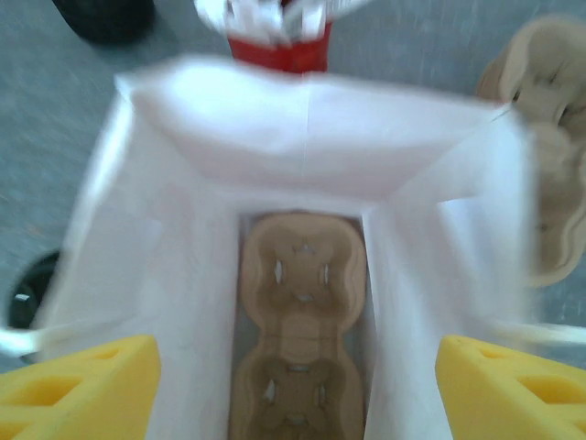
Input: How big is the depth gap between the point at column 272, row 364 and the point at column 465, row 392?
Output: 21 cm
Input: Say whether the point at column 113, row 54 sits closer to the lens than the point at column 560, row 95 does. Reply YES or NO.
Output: NO
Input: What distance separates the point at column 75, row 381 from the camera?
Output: 7 cm
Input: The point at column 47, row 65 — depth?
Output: 39 cm
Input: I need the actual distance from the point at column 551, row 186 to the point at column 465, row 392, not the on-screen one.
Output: 27 cm
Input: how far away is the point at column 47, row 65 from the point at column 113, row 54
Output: 7 cm
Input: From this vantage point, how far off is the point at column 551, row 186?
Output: 28 cm
